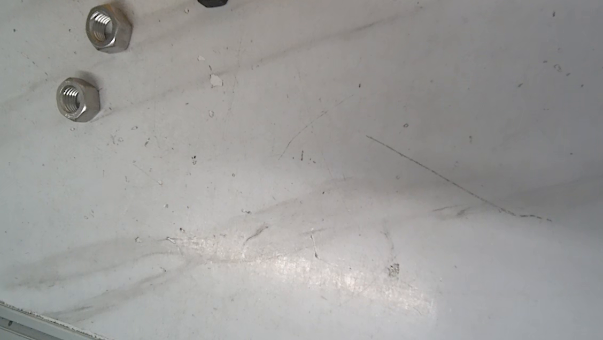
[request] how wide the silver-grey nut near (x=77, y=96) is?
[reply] approx. 2.7 centimeters
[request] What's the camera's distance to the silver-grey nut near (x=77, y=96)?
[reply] approx. 24.2 centimeters
